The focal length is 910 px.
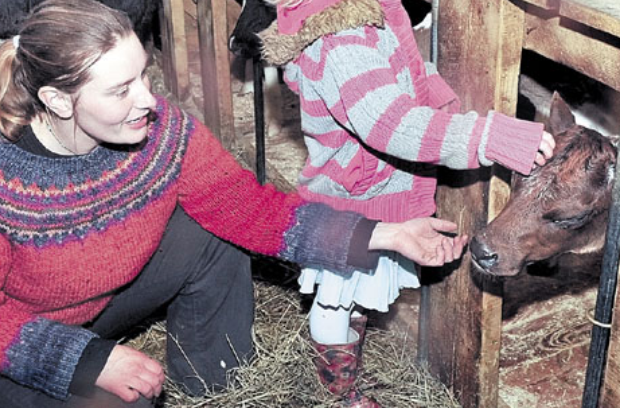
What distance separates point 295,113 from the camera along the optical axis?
5.51m

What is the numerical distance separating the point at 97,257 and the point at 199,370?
688mm

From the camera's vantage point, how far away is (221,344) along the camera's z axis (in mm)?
2961

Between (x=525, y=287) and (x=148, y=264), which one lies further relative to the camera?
(x=525, y=287)

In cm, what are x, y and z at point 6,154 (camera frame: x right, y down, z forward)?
(-74, -12, 224)

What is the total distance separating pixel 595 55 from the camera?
6.59ft

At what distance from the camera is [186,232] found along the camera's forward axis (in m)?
2.76

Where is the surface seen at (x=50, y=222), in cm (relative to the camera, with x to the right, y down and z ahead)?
(-65, 5, 229)

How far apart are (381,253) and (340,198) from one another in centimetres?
20

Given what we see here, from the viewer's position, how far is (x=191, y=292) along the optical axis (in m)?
2.88

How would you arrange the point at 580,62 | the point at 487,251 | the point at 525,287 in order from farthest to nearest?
the point at 525,287 > the point at 487,251 > the point at 580,62

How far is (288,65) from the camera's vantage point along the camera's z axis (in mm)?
2457

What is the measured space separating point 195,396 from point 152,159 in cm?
86

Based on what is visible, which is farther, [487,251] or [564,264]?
[564,264]

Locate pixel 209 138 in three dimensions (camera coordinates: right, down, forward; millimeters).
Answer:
(-293, -192, 2645)

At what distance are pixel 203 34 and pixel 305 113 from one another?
2297 millimetres

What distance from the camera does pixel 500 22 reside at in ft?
7.38

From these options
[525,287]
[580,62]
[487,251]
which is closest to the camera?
[580,62]

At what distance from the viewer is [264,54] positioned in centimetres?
237

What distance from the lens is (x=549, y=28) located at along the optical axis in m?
2.15

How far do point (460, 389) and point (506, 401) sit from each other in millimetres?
252

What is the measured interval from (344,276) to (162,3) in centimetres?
331

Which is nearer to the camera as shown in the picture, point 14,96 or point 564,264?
point 14,96
